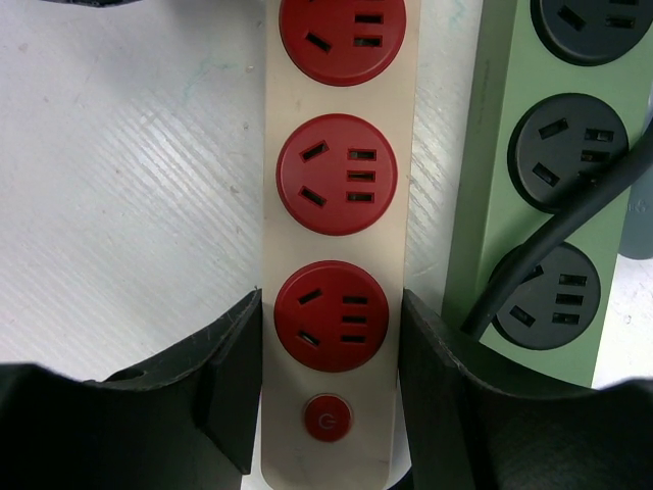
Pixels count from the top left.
The range offset of the surface at x=232, y=62 beyond the surface at x=343, y=194 is 2.3 centimeters.
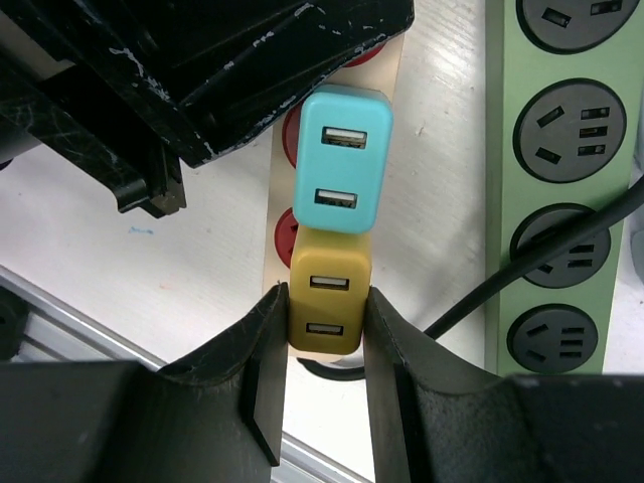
The range offset of the surface at x=458, y=146 beyond the surface at x=69, y=123 is 8.7 centimeters.
